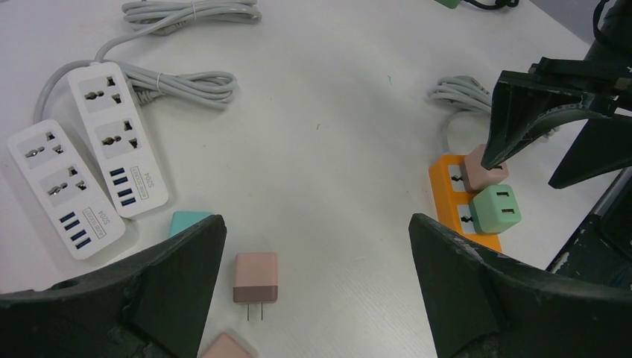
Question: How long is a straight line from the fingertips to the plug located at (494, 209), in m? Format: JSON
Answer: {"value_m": 0.236}

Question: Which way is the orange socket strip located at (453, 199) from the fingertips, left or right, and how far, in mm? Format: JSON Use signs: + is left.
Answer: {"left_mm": -151}

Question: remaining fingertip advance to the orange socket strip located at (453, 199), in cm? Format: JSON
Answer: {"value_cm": 13.0}

